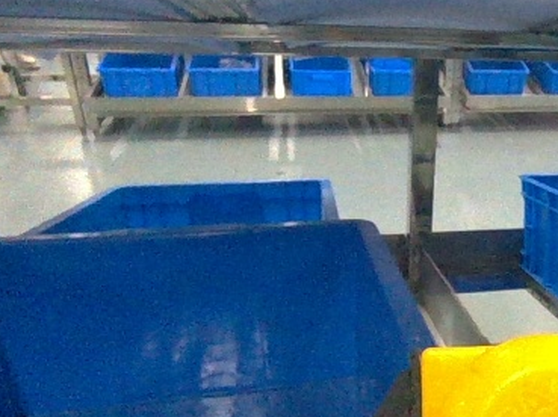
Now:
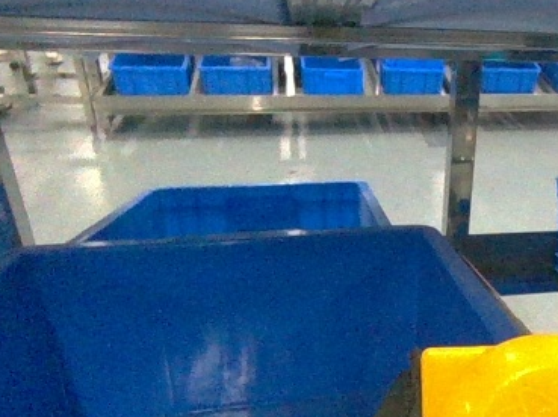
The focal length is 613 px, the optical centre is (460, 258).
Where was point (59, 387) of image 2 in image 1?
[0, 377]
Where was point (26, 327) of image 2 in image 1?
out of view
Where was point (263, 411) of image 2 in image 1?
[206, 401]
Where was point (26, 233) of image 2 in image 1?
out of view
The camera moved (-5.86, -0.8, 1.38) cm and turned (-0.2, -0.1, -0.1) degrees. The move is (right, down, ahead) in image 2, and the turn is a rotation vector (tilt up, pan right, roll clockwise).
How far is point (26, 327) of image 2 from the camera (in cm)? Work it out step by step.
Match in image 1: out of view, so can't triangulate
Depth ≈ 46.7 cm
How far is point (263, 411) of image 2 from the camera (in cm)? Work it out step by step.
Match in image 1: (206, 401)
Lens distortion: small
With the camera's turn undone = (206, 401) rotated by (0.2, 0.1, 0.1) degrees = (207, 398)
Shift in x = 207 - 263 = -56 px
Pixels from centre = 207 - 460 = -253 px
Depth = (focal length · move right - pixels from centre · move ahead) / shift = (613 · (-5.86) - (-253) · 1.38) / (-56) = (-3592.18 - (-349.14)) / (-56) = -3243.04 / (-56) = 57.9 cm
